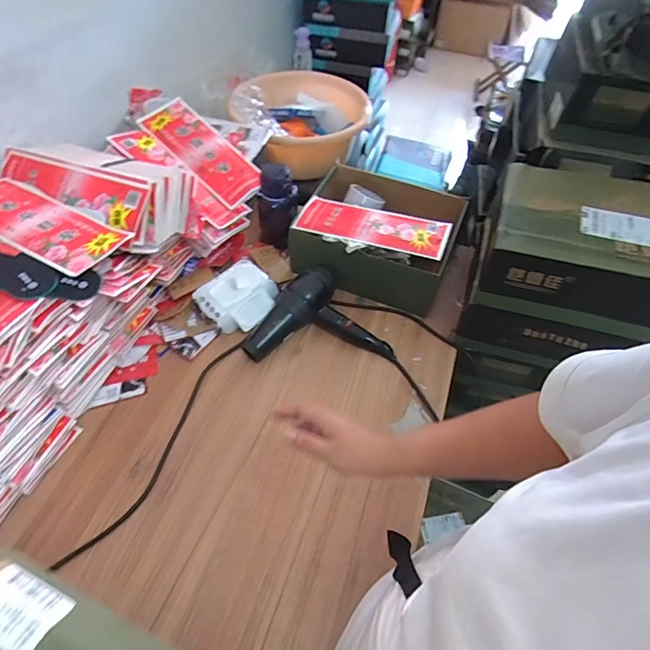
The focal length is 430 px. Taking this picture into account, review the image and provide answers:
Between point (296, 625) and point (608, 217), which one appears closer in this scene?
point (296, 625)

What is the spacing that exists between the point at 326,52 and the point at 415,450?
1.807m

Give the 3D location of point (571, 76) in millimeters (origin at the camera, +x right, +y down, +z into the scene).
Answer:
(466, -470, 818)

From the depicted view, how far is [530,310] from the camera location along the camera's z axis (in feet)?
2.399

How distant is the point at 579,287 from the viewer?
66.9 cm

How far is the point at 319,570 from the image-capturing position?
0.622 meters

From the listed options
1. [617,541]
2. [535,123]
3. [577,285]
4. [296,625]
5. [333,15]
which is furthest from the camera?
[333,15]

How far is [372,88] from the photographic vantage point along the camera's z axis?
6.678 ft

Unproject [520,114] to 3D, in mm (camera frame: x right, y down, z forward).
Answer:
(420, -453, 930)

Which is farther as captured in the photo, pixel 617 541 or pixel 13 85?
pixel 13 85

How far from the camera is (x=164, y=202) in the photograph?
792 millimetres

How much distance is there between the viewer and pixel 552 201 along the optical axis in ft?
2.399

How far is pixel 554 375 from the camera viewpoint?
35.5 centimetres

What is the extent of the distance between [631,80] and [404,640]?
88.7 centimetres

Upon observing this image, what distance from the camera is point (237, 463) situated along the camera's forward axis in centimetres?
72.8

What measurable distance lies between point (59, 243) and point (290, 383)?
44.4 centimetres

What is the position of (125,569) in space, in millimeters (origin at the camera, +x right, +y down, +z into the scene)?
(-273, 334, 592)

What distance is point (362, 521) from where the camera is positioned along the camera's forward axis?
657 mm

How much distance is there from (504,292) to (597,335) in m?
0.174

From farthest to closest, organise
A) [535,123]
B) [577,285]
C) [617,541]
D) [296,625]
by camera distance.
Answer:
[535,123]
[577,285]
[296,625]
[617,541]

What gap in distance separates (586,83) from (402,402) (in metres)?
0.646

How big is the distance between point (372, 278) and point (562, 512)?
68.2 centimetres

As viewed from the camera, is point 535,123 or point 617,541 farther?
point 535,123
